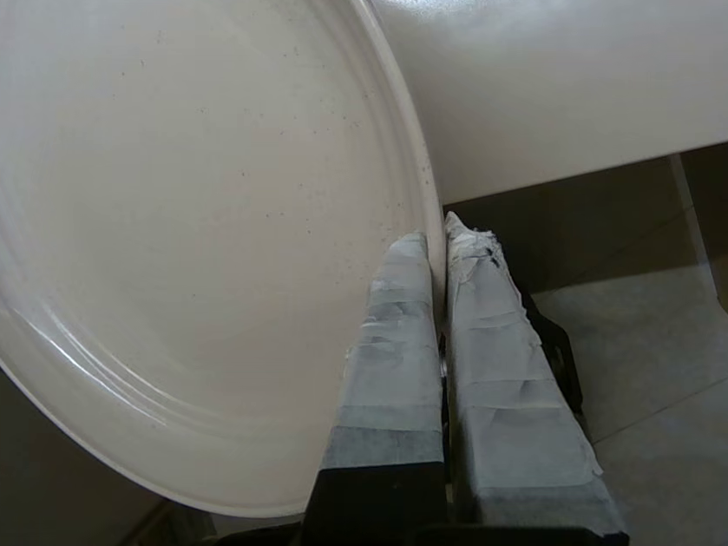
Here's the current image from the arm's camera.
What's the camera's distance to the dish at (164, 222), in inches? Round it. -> Its depth is about 7 inches.
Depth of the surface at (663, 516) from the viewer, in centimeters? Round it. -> About 114 centimeters from the camera.
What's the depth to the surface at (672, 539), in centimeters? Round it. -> It's about 115 centimeters away.
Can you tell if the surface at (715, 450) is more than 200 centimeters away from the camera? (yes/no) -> no
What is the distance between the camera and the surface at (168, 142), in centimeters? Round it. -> Looks like 17 centimeters.
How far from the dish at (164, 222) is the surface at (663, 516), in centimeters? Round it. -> Best guess: 129 centimeters.
